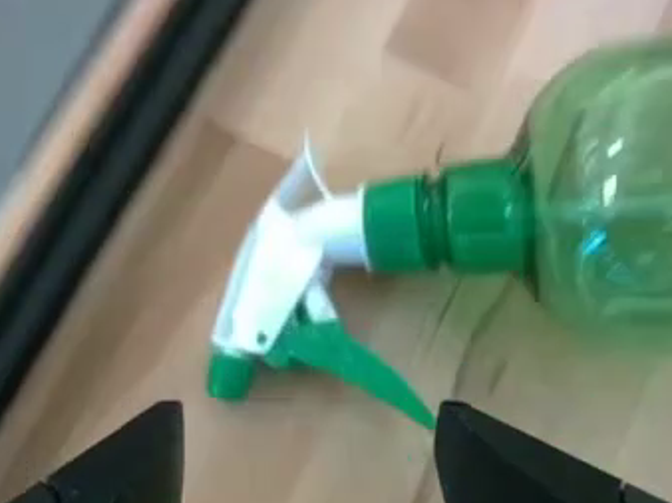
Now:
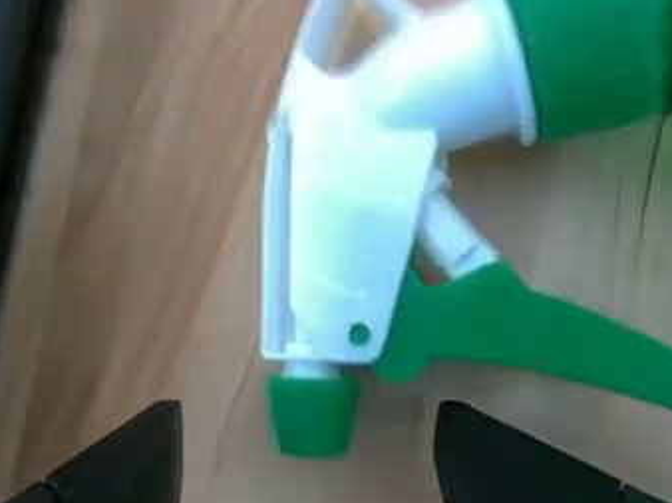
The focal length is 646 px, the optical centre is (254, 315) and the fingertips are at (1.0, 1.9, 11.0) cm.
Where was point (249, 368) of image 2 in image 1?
[204, 348]
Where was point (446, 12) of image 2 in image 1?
[342, 199]
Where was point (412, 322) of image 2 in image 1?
[287, 339]
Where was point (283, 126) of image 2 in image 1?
[256, 232]
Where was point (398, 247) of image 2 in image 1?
[289, 300]
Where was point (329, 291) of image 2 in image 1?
[252, 313]
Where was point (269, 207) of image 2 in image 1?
[237, 268]
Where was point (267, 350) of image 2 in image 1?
[215, 337]
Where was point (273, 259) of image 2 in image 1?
[231, 292]
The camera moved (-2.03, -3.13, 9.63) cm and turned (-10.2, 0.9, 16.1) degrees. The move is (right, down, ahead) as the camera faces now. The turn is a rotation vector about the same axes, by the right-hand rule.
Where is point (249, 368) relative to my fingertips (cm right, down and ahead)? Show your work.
Same point in image 1: (204, 348)
Lens distortion: small
Without the rotation = (204, 348) rotated by (10.2, -0.9, -16.1) degrees = (189, 248)
Shift in y = 248 - 368 = -120 px
Pixels from centre = 248 - 315 = -67 px
Depth = (focal length × move down - pixels from centre × move ahead) / shift = (646 × (-3.13) - (-67) × 9.63) / (-120) = (-2021.98 - (-645.21)) / (-120) = -1376.77 / (-120) = 11.5 cm
Right of the camera = (x - centre x) × depth / focal length = (249 - 254) × 11.5 / 646 = -0.1 cm
Down from the camera = (y - centre y) × depth / focal length = (368 - 315) × 11.5 / 646 = 0.9 cm
Offset = (right, down, depth) - fingertips = (-0.1, 0.9, 11.5) - (1.0, 1.9, 11.0) = (-1.1, -1.0, 0.5) cm
Between the fingers? maybe
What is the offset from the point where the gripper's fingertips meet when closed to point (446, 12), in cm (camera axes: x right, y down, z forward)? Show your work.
Same point in image 1: (342, 199)
Lens distortion: small
Without the rotation = (342, 199) rotated by (10.2, -0.9, -16.1) degrees = (282, 57)
Shift in x = 282 - 446 = -164 px
Pixels from centre = 282 - 254 = 28 px
Depth = (focal length × move right - pixels from centre × move ahead) / shift = (646 × (-2.03) - 28 × 9.63) / (-164) = (-1311.38 - 269.64) / (-164) = -1581.02 / (-164) = 9.6 cm
Right of the camera = (x - centre x) × depth / focal length = (446 - 254) × 9.6 / 646 = 2.9 cm
Down from the camera = (y - centre y) × depth / focal length = (12 - 315) × 9.6 / 646 = -4.5 cm
Offset = (right, down, depth) - fingertips = (2.9, -4.5, 9.6) - (1.0, 1.9, 11.0) = (1.9, -6.4, -1.4) cm
Between the fingers? no
